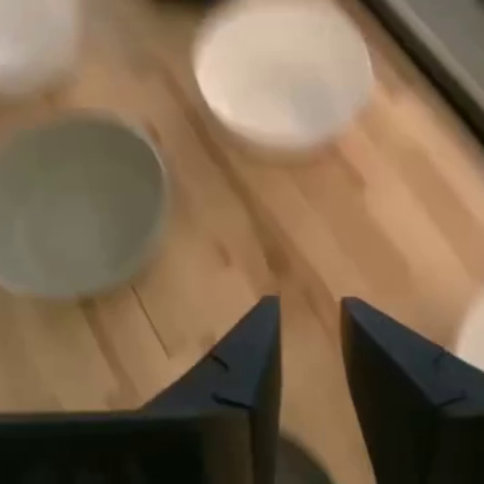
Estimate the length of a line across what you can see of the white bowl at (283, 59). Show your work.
Actual size ≈ 16.6 cm
Opposite edges: (197, 80), (372, 70)
Size in the image = √((372 − 197)² + (80 − 70)²) = 175 px
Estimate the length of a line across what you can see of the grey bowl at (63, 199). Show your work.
Actual size ≈ 14.6 cm
Opposite edges: (63, 118), (63, 296)
Size in the image = 296 − 118 = 178 px
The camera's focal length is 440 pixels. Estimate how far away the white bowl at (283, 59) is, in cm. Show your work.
Distance = focal length × actual size ÷ size in the image = 440 × 16.6 ÷ 175 = 41.7 cm
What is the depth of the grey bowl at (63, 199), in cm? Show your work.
Distance = focal length × actual size ÷ size in the image = 440 × 14.6 ÷ 178 = 36.1 cm
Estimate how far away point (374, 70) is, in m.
0.463
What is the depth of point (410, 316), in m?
0.377
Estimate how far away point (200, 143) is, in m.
0.426
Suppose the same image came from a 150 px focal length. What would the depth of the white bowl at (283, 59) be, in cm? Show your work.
Distance = focal length × actual size ÷ size in the image = 150 × 16.6 ÷ 175 = 14.2 cm
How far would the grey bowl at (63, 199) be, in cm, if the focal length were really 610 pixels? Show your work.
Distance = focal length × actual size ÷ size in the image = 610 × 14.6 ÷ 178 = 50.0 cm
